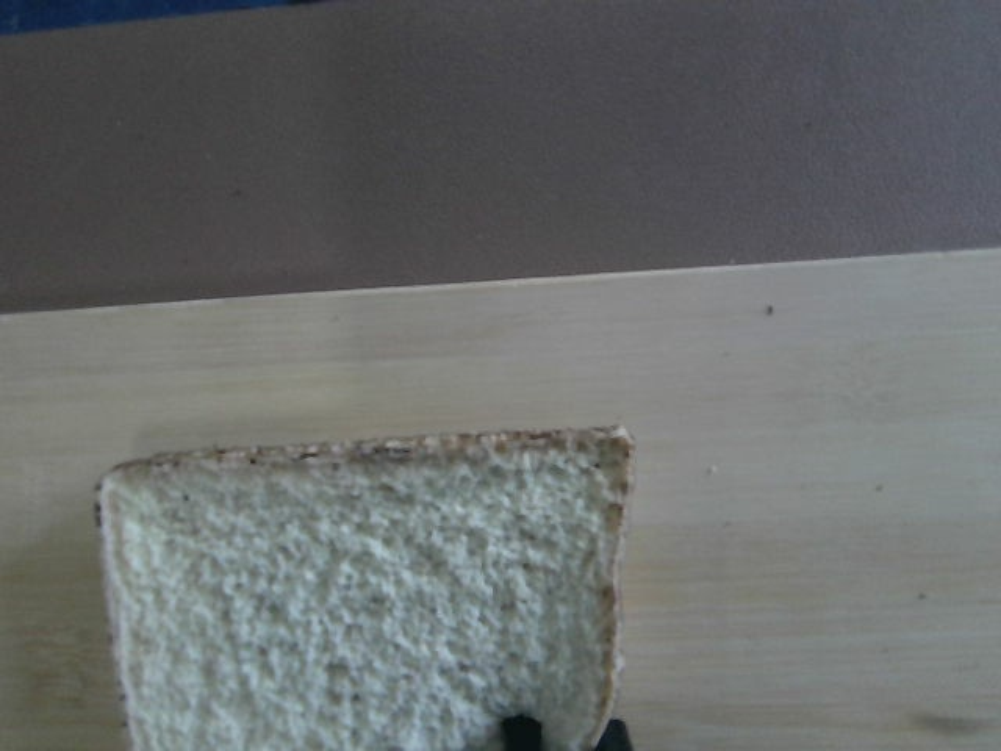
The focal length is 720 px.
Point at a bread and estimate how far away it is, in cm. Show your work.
Pixel: (235, 543)
Edges: (109, 609), (617, 588)
Apparent size = sqrt((617 - 109)^2 + (609 - 588)^2) = 508 px
Physical size: about 10.5 cm
Distance from the camera = focal length * physical size / apparent size = 720 * 10.5 / 508 = 14.9 cm
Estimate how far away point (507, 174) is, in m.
0.175
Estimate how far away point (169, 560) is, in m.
0.150
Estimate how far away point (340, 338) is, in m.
0.164
